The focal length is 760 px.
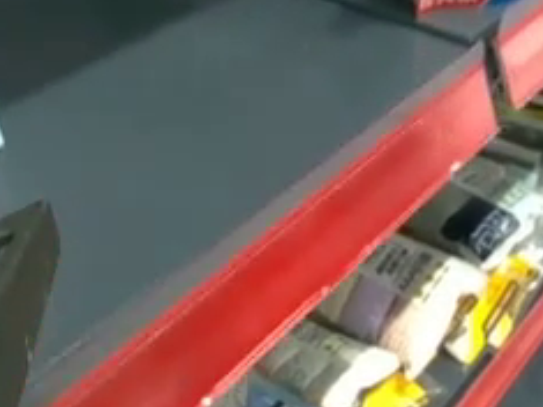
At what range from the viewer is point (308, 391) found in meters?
0.677

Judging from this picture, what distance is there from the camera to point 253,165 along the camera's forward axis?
308 mm

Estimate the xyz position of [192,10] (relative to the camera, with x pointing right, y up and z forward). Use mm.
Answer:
(-44, 106, 434)

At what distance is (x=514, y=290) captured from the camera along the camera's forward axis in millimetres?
767

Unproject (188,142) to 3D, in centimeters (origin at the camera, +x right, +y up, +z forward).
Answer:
(-3.5, 2.5, 32.5)

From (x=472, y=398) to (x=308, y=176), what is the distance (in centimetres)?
51.0

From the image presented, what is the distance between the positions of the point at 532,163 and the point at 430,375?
31.9 centimetres

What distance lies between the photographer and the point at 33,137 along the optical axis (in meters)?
0.332

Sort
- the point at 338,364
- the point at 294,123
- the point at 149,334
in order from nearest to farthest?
the point at 149,334 < the point at 294,123 < the point at 338,364

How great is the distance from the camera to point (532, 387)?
1.158m

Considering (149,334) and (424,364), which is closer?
(149,334)

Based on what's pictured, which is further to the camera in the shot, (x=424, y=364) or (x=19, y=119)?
(x=424, y=364)

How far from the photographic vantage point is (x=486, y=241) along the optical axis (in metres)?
0.755

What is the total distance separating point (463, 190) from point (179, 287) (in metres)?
0.590

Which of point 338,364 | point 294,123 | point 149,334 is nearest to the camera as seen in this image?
point 149,334

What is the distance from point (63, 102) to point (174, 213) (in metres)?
0.103

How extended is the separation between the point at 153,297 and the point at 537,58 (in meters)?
0.276

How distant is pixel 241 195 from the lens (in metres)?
0.293

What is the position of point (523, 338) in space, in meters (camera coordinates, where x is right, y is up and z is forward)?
(0.266, -0.144, 0.785)

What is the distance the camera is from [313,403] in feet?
2.193

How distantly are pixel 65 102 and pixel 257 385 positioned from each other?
1.309 feet

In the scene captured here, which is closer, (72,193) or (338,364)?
(72,193)

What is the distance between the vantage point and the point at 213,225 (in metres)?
0.279
